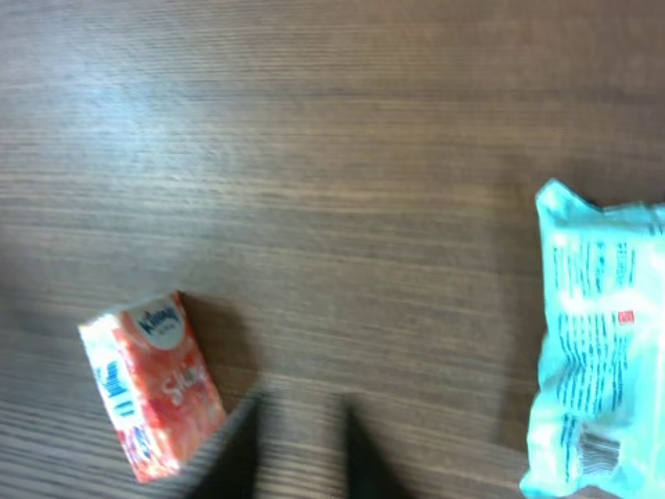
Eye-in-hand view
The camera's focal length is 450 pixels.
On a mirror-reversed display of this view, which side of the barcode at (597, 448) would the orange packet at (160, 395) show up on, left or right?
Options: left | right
right
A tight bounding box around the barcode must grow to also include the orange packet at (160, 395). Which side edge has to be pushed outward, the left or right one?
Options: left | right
left
